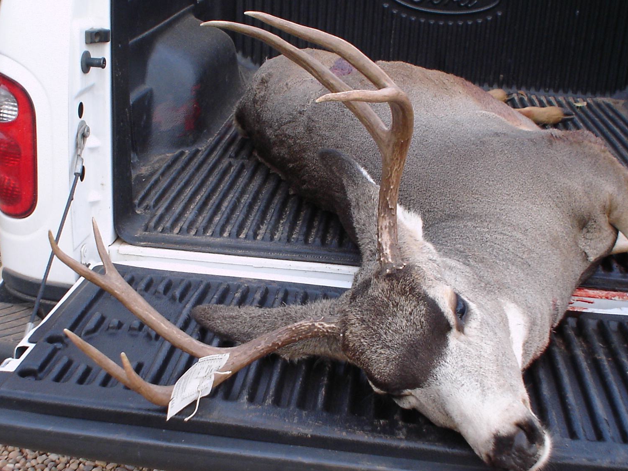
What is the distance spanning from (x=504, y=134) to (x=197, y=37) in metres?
1.60

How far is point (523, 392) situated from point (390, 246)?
21.5 inches

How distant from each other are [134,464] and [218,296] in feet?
2.36

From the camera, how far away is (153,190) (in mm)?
3122

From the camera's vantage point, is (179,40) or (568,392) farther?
(179,40)

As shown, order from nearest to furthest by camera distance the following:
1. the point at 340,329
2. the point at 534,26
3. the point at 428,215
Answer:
the point at 340,329 < the point at 428,215 < the point at 534,26

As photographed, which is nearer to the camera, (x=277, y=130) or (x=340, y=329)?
(x=340, y=329)

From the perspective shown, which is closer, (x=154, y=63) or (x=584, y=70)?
(x=154, y=63)

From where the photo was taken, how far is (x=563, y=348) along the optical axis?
238 cm

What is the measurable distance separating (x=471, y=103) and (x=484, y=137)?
0.55 meters

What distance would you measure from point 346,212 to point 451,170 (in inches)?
19.3

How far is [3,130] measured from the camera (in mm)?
2418

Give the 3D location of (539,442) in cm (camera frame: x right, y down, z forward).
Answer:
(53, 49, 182)

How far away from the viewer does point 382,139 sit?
88.4 inches

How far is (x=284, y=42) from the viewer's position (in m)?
2.08

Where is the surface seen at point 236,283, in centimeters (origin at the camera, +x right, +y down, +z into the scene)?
(-27, 17, 261)

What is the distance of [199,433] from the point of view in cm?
192

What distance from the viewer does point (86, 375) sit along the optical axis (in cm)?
211

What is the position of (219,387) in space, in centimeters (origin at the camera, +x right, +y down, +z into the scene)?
(-26, 42, 210)

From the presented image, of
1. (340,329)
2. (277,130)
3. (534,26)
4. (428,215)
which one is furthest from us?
(534,26)

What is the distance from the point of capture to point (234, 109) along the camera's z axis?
4.17 meters

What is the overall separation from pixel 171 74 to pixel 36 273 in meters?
1.28

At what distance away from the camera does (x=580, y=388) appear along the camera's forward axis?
2198 millimetres
